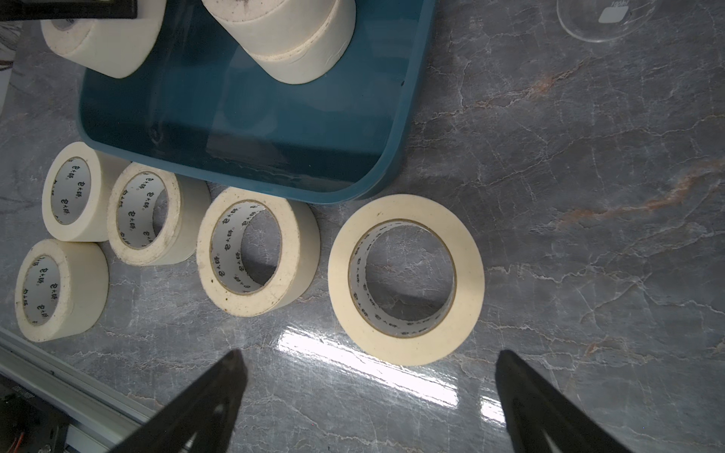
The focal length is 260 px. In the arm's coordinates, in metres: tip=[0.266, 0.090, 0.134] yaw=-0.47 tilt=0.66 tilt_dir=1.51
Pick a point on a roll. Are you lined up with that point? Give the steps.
Roll: at (401, 342)
Where the gripper would land if it went straight down: (413, 305)
Error right in the image ≈ -0.004 m
Error up in the image ≈ -0.018 m
Image right, in the arm's axes = (cos(yaw), sin(yaw)) = (cos(-0.47), sin(-0.47)) = (0.892, -0.453)
Image up, in the arm's axes = (-sin(yaw), cos(yaw)) = (0.453, 0.892)
Move = error right × image right + error up × image up = -0.004 × (0.892, -0.453) + (-0.018) × (0.453, 0.892) = (-0.012, -0.014) m
Target = tip + move = (0.266, 0.090) + (-0.012, -0.014) = (0.254, 0.076) m
Distance to move = √((-0.012)² + (-0.014)²) = 0.018 m
Lined up (within 0.02 m)? 0.018 < 0.02, so yes
